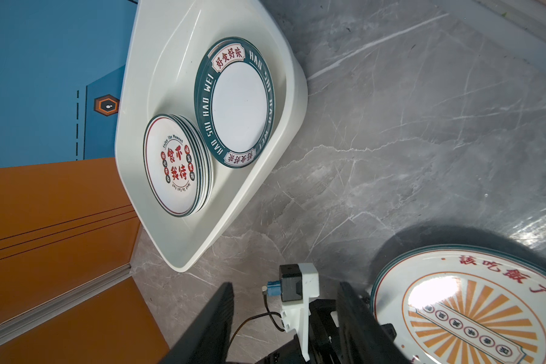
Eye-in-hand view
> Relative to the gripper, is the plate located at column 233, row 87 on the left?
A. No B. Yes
B
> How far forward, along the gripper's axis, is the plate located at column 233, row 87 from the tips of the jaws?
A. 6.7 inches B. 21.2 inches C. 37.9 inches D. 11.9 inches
D
